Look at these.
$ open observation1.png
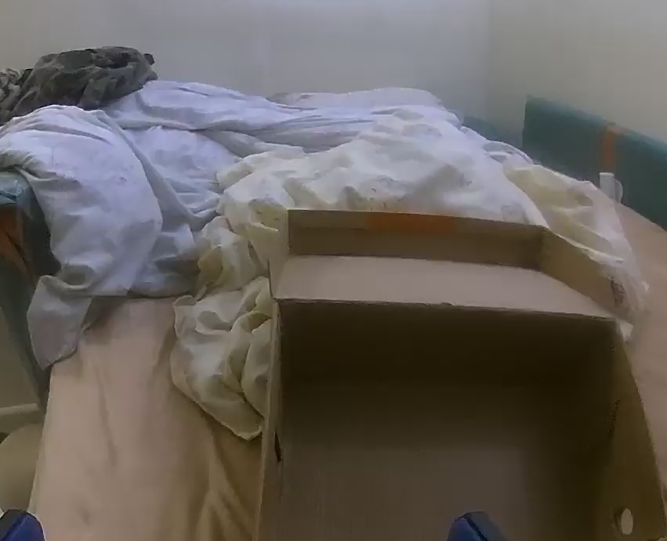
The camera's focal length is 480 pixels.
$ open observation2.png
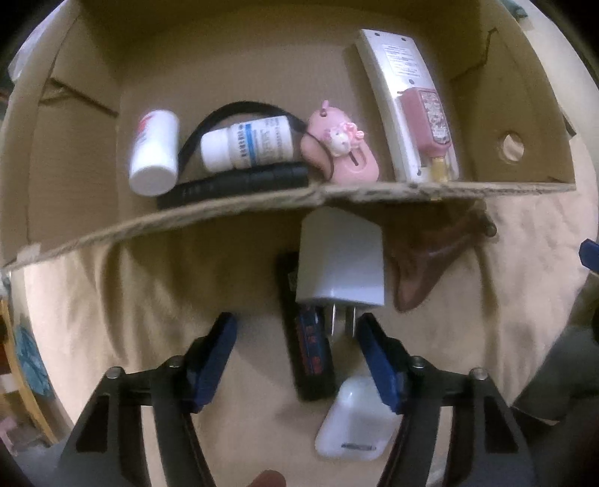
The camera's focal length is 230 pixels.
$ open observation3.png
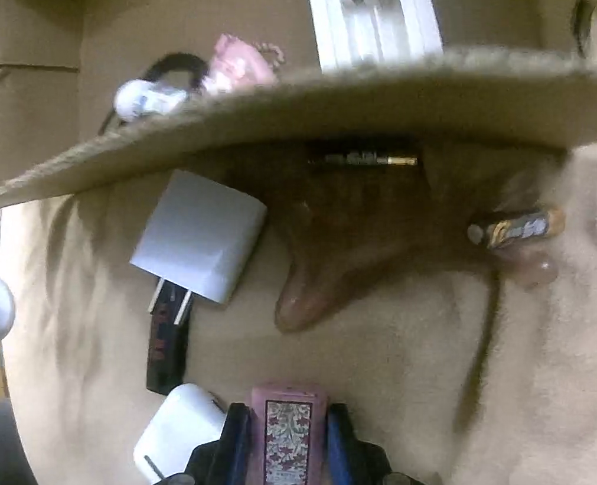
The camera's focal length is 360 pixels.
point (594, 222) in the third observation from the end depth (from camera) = 63.1cm.
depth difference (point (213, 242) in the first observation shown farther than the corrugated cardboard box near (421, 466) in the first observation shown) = 19.0cm.
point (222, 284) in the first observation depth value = 54.8cm.
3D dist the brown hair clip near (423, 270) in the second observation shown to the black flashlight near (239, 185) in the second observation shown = 11.4cm.
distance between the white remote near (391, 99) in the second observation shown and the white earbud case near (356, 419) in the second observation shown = 18.2cm.
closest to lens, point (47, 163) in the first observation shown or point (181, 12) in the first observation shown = Point (47, 163) in the first observation shown.
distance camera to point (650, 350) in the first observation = 57.3cm.
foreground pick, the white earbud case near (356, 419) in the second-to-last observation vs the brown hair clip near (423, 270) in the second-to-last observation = The white earbud case.
